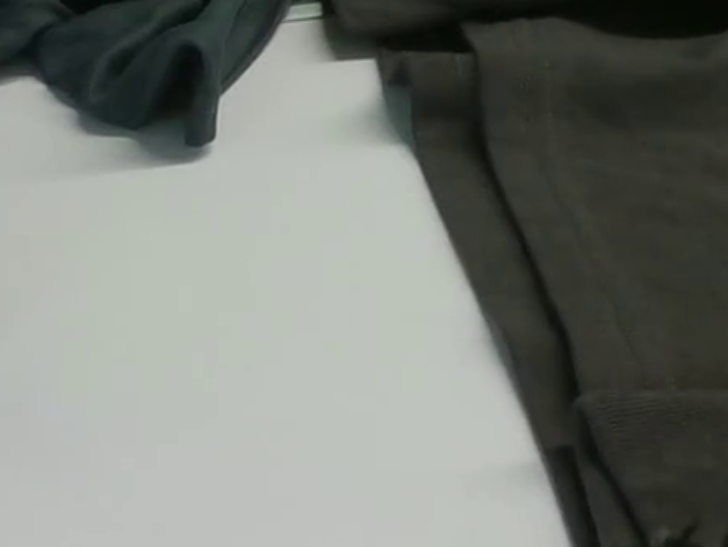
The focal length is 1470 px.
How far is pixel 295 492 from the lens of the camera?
1.116 ft

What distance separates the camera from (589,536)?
33.1cm

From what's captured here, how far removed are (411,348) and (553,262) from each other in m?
0.05

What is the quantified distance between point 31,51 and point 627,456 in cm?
26.4

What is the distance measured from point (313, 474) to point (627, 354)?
8.7 cm

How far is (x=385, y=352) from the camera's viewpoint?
1.253ft

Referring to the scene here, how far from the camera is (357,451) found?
0.35m

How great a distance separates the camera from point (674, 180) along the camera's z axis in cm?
44.1

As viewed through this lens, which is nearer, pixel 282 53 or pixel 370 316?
pixel 370 316

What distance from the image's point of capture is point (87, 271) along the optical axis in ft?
1.35

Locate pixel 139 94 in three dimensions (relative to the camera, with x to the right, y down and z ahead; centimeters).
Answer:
(-7.2, -5.8, 47.3)

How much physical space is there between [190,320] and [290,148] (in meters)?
0.09

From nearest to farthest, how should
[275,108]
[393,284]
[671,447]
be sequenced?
[671,447]
[393,284]
[275,108]

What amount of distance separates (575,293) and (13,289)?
0.497 ft

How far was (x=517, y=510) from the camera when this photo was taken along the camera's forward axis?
0.34 metres

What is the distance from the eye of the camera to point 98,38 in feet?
1.62

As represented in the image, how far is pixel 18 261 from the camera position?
415mm

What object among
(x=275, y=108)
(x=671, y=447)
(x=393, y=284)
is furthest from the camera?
(x=275, y=108)

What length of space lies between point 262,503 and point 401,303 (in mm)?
83

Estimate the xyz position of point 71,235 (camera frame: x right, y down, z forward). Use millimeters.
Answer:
(-85, -11, 426)

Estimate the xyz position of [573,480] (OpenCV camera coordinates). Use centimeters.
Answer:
(4.7, 4.7, 34.5)

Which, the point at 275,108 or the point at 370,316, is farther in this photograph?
the point at 275,108
